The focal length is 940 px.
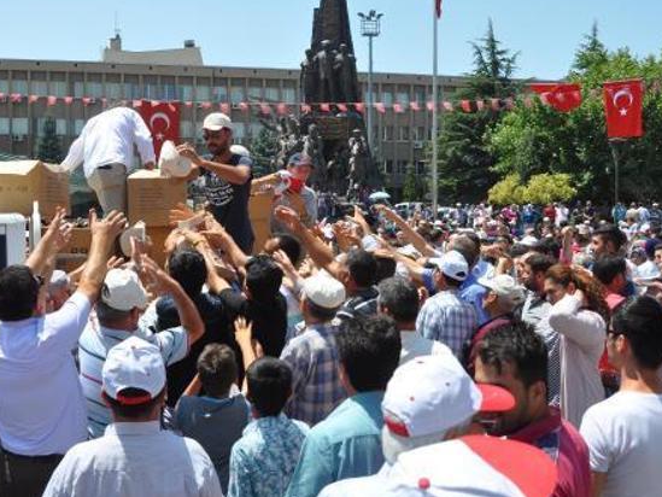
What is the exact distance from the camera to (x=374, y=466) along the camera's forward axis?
3.37 m

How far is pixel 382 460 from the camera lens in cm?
337

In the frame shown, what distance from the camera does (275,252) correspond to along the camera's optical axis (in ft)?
20.5

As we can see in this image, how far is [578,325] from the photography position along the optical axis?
492cm

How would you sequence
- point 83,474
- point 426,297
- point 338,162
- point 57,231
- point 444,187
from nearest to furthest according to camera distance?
point 83,474 → point 57,231 → point 426,297 → point 338,162 → point 444,187

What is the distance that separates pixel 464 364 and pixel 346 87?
37003mm

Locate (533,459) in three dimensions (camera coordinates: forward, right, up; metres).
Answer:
(2.33, 0.50, -0.52)

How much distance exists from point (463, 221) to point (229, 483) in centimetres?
3594

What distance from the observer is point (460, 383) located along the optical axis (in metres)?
2.44

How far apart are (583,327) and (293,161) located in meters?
5.90

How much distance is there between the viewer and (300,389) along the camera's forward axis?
184 inches

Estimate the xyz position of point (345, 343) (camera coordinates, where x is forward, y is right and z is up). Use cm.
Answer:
(367, 6, -37)

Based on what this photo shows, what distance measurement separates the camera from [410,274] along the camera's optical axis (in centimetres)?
766

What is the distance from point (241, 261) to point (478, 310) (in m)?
1.72

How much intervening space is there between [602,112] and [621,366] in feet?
155

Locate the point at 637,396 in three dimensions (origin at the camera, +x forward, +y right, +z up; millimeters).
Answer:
(3663, 1175, -568)

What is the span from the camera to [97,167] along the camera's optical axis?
7.95 meters

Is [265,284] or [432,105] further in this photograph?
[432,105]

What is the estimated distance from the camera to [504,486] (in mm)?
2072

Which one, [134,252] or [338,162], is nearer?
[134,252]

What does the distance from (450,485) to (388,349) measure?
1.65 metres

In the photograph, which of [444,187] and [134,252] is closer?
[134,252]

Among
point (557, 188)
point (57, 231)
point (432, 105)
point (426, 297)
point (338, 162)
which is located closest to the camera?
point (57, 231)
